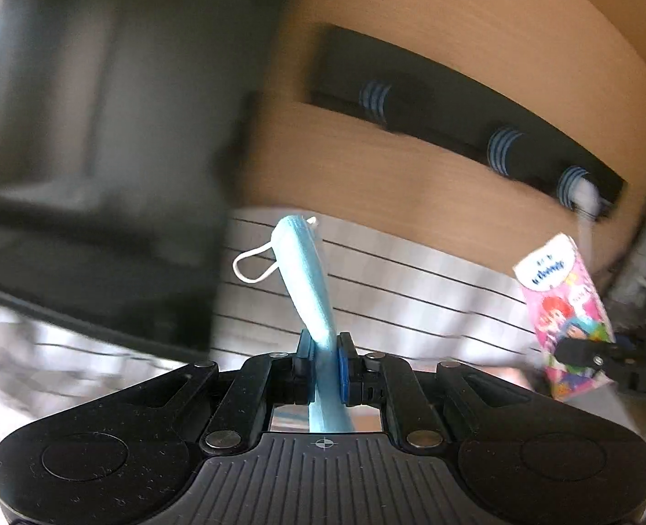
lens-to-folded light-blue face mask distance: 0.12 metres
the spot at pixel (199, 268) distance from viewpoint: 0.24 metres
